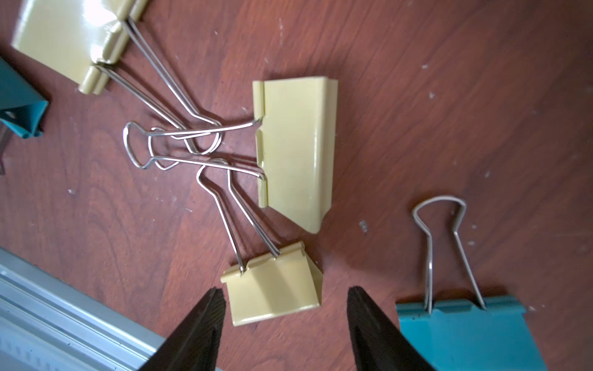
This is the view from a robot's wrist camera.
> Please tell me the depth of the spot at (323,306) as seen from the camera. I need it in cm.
Around 12.1 cm
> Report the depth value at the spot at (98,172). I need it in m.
Around 0.117 m
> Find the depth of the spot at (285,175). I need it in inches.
Around 3.2 in
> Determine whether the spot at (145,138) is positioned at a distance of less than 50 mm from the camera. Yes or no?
No
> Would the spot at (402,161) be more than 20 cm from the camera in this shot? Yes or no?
No
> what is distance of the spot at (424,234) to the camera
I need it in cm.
Around 9.5 cm
